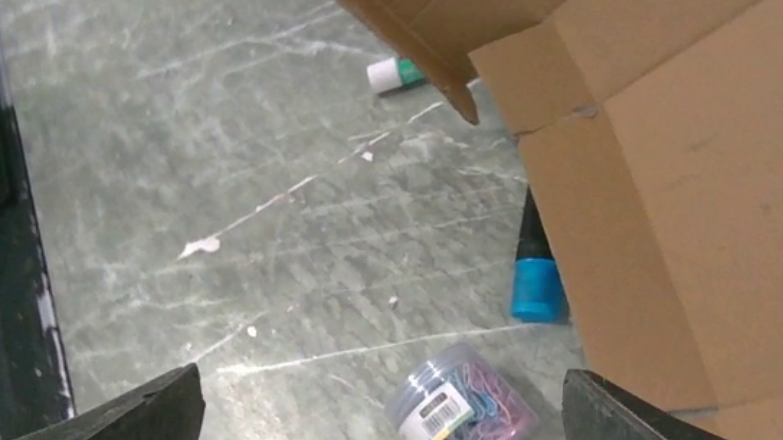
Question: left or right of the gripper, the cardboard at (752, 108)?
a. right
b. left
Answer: a

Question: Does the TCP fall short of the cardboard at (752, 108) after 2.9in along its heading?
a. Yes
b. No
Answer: a

